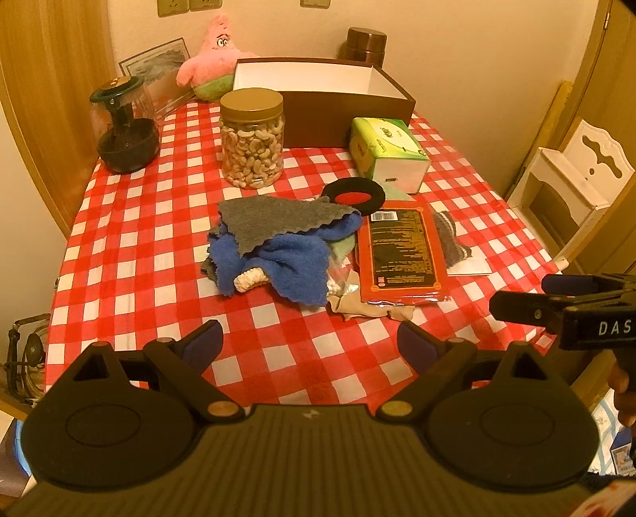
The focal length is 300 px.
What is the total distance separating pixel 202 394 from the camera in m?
0.064

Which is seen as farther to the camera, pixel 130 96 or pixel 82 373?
pixel 130 96

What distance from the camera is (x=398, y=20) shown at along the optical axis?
2.259 ft

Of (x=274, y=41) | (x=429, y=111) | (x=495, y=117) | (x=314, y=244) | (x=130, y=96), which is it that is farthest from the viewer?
(x=495, y=117)

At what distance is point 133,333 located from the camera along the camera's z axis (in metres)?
0.287

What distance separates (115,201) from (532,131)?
1.882 metres

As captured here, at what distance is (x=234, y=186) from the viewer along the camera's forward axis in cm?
46.3

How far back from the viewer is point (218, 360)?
280 millimetres

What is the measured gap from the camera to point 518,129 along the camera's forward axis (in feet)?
3.923

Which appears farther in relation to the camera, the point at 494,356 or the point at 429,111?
the point at 429,111

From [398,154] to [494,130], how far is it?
1162 mm

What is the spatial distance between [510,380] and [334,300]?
27.0 centimetres

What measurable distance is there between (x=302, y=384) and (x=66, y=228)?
1.440 feet

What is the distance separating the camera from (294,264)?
0.315m

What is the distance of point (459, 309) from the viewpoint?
1.135 feet

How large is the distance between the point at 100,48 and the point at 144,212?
1.582 feet

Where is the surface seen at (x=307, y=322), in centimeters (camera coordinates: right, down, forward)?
(-0.4, 7.7, 32.3)

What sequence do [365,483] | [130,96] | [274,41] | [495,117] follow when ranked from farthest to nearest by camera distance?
[495,117] > [274,41] > [130,96] > [365,483]

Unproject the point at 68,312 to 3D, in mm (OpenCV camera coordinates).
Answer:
(-315, 79, 284)

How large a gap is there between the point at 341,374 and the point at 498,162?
1601mm

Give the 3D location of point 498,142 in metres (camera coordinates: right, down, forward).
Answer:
(0.973, -0.566, 1.237)

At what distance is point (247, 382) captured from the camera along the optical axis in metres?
0.269

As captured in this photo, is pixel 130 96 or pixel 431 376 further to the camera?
pixel 130 96
